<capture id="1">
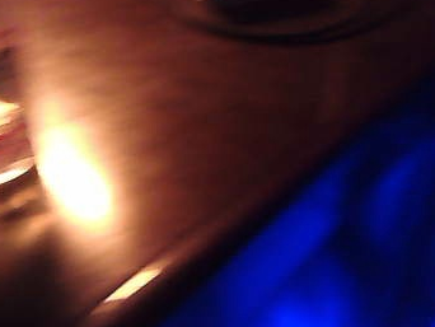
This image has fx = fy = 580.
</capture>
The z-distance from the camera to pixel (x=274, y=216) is 25.8 cm.
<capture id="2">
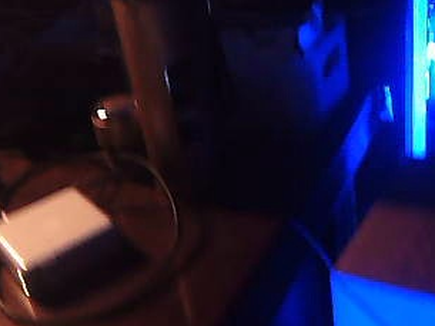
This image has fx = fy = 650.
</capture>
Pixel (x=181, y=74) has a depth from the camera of 53.4 cm.
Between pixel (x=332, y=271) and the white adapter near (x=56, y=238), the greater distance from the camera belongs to the white adapter near (x=56, y=238).
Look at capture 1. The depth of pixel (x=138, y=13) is 40.3 cm.
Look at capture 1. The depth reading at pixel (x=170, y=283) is 22.2 cm.
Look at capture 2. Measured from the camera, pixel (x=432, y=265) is 40.8 cm away.
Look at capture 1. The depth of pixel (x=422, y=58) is 35.5 cm.
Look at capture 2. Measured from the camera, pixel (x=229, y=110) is 58.2 cm away.
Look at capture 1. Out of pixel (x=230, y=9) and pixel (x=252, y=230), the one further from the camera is pixel (x=230, y=9).
